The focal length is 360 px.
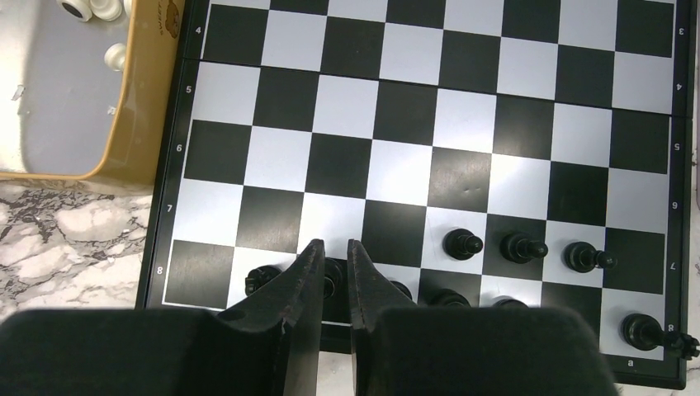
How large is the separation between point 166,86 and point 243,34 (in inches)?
1.93

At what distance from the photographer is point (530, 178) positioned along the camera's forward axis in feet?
0.610

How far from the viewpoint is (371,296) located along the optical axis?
0.284 ft

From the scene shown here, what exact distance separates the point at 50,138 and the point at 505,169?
25.0 cm

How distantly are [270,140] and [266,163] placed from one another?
12mm

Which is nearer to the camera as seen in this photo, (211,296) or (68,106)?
(211,296)

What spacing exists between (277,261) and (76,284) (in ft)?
0.379

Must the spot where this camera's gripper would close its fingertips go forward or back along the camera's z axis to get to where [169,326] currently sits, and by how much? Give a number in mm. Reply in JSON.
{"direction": "back", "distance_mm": 116}

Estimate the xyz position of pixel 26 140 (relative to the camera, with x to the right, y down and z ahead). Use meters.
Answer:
(-0.183, -0.034, 0.197)

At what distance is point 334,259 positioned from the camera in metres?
0.181

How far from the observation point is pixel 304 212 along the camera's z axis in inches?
7.19

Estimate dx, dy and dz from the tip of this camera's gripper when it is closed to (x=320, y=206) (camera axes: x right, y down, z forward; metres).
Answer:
(-0.009, -0.017, 0.034)

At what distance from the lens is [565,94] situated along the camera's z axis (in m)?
0.190

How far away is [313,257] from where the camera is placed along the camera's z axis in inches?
4.68

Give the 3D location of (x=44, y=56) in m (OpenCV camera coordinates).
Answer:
(-0.176, -0.083, 0.201)

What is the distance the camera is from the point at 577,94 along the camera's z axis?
0.624ft

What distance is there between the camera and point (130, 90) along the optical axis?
0.509 ft

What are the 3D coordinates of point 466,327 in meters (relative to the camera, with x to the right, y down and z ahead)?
(0.011, 0.012, 0.033)

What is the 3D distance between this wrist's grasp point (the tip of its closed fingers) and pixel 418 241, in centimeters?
5.2

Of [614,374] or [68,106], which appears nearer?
[614,374]

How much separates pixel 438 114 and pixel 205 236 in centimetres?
13.6

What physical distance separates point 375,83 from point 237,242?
4.30 inches

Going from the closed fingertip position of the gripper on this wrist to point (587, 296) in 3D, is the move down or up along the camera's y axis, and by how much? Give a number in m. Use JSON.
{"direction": "down", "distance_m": 0.029}

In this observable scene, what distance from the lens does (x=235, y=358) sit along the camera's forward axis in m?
0.045
